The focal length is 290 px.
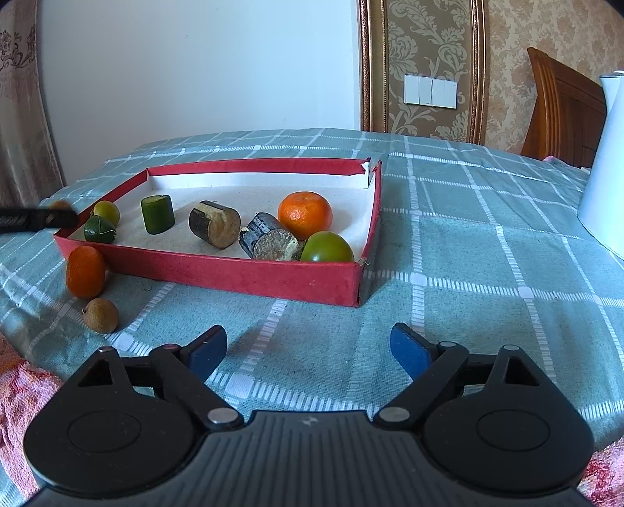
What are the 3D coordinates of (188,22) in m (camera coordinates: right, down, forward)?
(-0.381, -0.751, 0.632)

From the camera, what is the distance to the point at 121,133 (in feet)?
2.75

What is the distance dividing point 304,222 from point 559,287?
223 mm

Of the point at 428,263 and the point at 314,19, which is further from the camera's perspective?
the point at 314,19

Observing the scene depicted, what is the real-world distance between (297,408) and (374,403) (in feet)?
0.12

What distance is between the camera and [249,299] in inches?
7.51

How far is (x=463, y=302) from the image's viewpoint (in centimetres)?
17.7

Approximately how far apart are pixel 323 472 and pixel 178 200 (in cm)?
34.8

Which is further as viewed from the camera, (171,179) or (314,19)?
(314,19)

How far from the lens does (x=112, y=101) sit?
0.76 metres

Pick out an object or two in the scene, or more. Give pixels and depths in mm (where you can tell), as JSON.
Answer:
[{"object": "teal checked cloth", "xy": [488, 249], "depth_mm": 223}, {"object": "orange", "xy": [305, 215], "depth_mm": 223}, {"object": "pink towel", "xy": [20, 394]}, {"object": "white kettle", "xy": [607, 171]}, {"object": "green cylinder", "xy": [157, 213], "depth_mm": 259}, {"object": "box", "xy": [218, 269], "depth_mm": 180}]

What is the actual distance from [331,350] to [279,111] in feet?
2.80

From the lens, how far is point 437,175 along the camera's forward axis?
1.199ft

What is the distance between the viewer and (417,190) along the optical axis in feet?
1.06

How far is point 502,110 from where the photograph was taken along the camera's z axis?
75.2cm

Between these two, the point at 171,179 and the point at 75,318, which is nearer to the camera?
the point at 75,318

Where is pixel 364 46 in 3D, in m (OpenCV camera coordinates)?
(0.149, -0.580, 0.629)

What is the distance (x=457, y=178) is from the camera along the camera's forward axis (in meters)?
0.36
